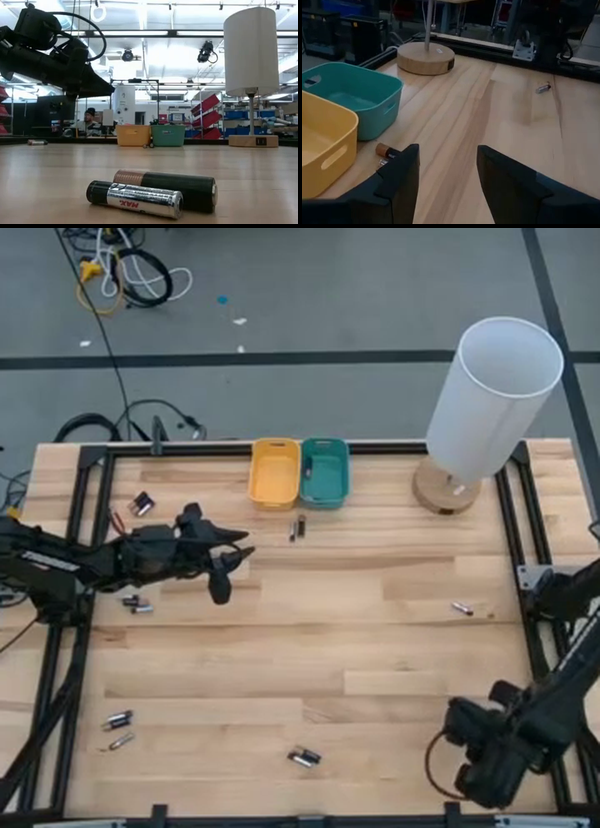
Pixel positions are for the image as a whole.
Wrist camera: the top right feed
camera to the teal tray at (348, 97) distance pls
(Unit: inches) 14.5 inches
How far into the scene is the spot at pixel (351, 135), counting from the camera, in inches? 8.8 inches
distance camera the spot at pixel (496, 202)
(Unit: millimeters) 86 millimeters
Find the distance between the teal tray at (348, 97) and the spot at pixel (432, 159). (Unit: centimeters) 19.9 centimeters
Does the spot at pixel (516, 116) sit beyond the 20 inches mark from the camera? no
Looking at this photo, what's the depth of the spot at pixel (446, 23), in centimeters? 281.6 centimeters
